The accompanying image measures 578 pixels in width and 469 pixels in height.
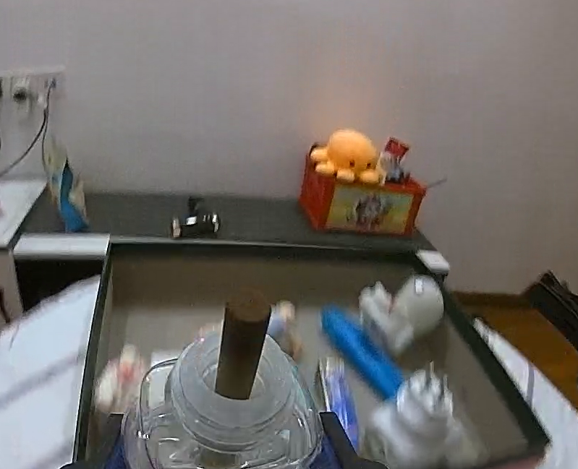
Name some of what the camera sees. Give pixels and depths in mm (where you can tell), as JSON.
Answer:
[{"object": "clear glass bottle", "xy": [221, 441]}, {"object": "white plug", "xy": [416, 420], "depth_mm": 237}, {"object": "blue bar", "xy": [363, 351], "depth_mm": 329}, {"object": "dark low cabinet", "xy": [228, 216], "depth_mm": 1237}, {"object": "pink box", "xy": [504, 412], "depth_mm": 267}]

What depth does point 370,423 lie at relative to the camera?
257 mm

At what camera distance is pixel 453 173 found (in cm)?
151.8

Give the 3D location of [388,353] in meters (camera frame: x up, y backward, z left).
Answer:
(-0.090, -0.334, -0.080)

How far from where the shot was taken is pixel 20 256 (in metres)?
0.926

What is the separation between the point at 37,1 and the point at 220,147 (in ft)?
2.301

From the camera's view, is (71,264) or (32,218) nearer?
(71,264)

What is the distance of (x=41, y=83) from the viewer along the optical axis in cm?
107.9

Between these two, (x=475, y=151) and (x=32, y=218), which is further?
(x=475, y=151)

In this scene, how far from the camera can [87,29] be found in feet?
3.448

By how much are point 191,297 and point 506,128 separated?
1483 mm

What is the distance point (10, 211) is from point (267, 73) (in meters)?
0.804

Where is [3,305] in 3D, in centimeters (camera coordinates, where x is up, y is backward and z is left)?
(-16.1, -96.2, 72.4)

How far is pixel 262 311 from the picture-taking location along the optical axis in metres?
0.091

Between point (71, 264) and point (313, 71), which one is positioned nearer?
point (71, 264)

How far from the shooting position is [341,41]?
1.230 meters

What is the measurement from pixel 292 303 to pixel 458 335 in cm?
14.8

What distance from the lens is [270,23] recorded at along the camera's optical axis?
1.166 meters
